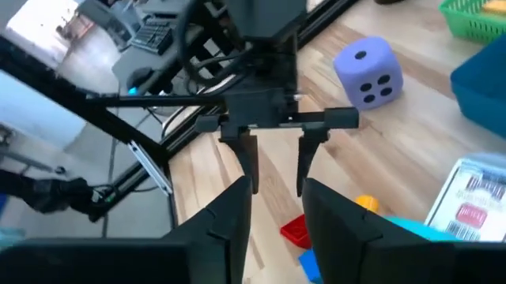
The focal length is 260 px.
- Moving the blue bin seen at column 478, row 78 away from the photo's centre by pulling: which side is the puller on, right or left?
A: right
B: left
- A: right
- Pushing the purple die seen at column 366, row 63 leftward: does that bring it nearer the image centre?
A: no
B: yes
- B: yes
